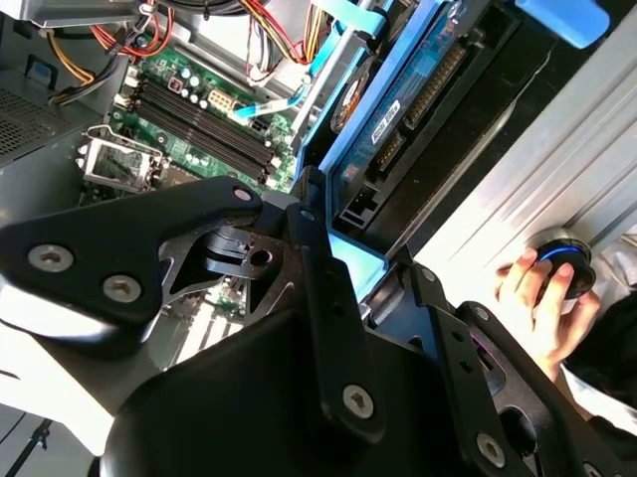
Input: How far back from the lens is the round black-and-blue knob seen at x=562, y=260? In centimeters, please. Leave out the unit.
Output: 39.8
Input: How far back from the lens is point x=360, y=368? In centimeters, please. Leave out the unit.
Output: 7.1
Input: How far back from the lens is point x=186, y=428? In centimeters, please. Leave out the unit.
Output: 5.5
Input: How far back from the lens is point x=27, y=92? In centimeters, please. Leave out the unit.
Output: 34.3
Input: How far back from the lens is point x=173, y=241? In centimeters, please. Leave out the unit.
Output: 8.6
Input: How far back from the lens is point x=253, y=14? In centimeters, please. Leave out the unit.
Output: 27.4
